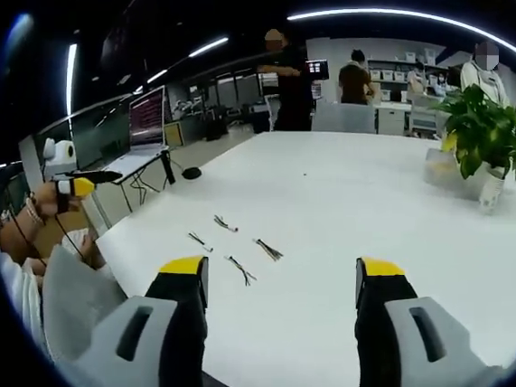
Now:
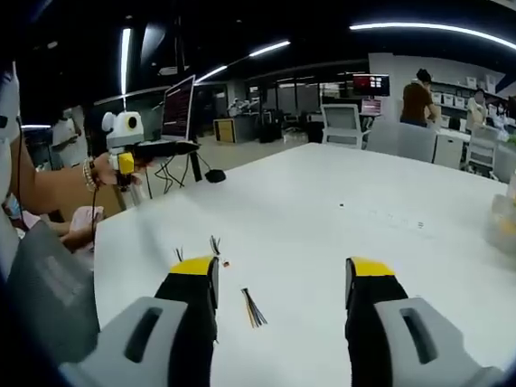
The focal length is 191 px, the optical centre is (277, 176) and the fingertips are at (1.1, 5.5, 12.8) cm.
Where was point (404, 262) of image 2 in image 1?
[366, 210]
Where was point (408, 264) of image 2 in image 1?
[368, 210]
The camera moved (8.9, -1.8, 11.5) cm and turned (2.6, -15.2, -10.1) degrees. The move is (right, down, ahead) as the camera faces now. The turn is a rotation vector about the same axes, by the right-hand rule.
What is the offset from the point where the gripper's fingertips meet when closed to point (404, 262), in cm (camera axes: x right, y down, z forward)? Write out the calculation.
Match in image 1: (366, 210)
Lens distortion: too large to triangulate
Depth by eye ≈ 25.8 cm
Right of the camera ≈ 22.4 cm
Down from the camera ≈ 15.3 cm
Offset = (right, down, depth) - fingertips = (22.4, 15.3, 25.8) - (1.1, 5.5, 12.8) = (21.3, 9.8, 13.0) cm
Between the fingers? no
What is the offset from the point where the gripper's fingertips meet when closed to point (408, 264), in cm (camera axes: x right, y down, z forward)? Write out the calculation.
Match in image 1: (368, 210)
Lens distortion: too large to triangulate
Depth by eye ≈ 25.2 cm
Right of the camera ≈ 22.9 cm
Down from the camera ≈ 15.5 cm
Offset = (right, down, depth) - fingertips = (22.9, 15.5, 25.2) - (1.1, 5.5, 12.8) = (21.8, 10.0, 12.4) cm
Between the fingers? no
